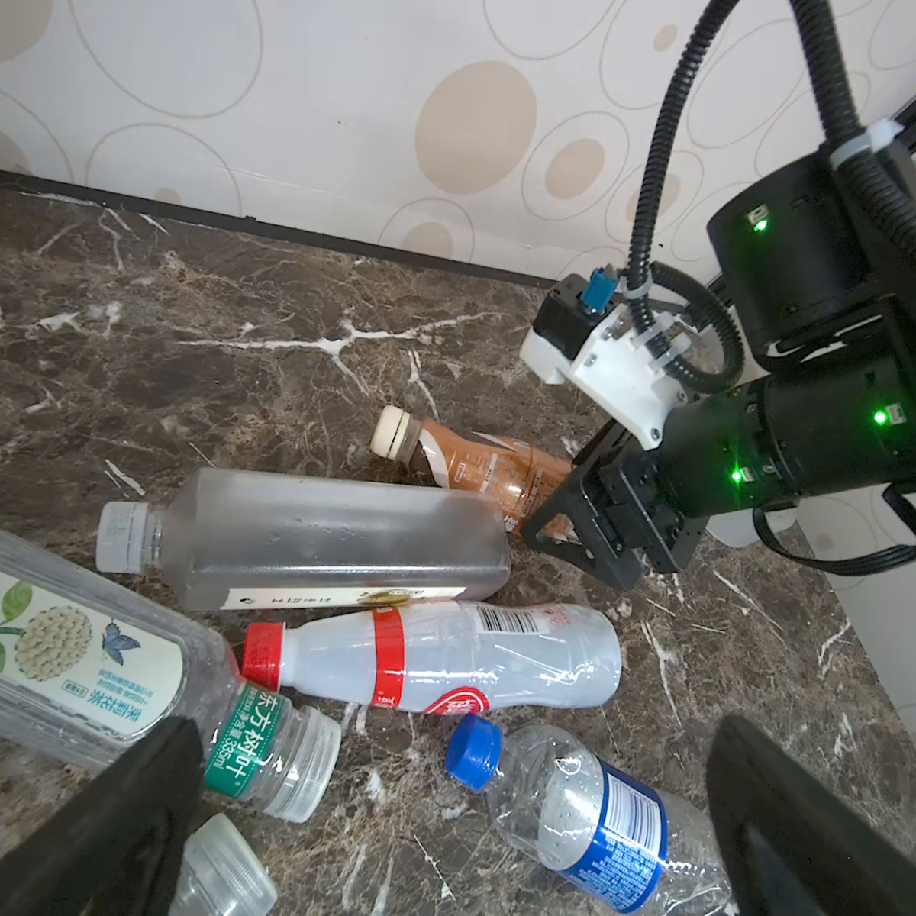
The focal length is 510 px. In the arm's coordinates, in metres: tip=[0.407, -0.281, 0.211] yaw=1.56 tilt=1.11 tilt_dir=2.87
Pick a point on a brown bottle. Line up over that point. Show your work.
Brown bottle: pixel (481, 462)
Where the gripper would land: (272, 793)
Gap right in the image ≈ 0.099 m
Gap up in the image ≈ 0.171 m
Image right, in the arm's axes = (cos(yaw), sin(yaw)) = (cos(1.56), sin(1.56)) = (0.011, 1.000)
Image up, in the arm's axes = (-sin(yaw), cos(yaw)) = (-1.000, 0.011)
Move = gap right × image right + gap up × image up = 0.099 × (0.011, 1.000) + 0.171 × (-1.000, 0.011) = (-0.170, 0.101) m
Target = tip + move = (0.407, -0.281) + (-0.170, 0.101) = (0.237, -0.180) m
Length of the move = √((-0.170)² + 0.101²) = 0.198 m
Lined up to begin with (within 0.02 m)? 0.198 ≥ 0.02, so no
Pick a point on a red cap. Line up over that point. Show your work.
Red cap: pixel (267, 634)
Where the gripper would land: (272, 793)
Gap right in the image ≈ -0.011 m
Gap up in the image ≈ 0.061 m
Image right, in the arm's axes = (cos(yaw), sin(yaw)) = (cos(1.56), sin(1.56)) = (0.011, 1.000)
Image up, in the arm's axes = (-sin(yaw), cos(yaw)) = (-1.000, 0.011)
Move = gap right × image right + gap up × image up = -0.011 × (0.011, 1.000) + 0.061 × (-1.000, 0.011) = (-0.061, -0.010) m
Target = tip + move = (0.407, -0.281) + (-0.061, -0.010) = (0.346, -0.291) m
Length of the move = √((-0.061)² + (-0.010)²) = 0.062 m
Lined up to begin with (within 0.02 m)? 0.062 ≥ 0.02, so no
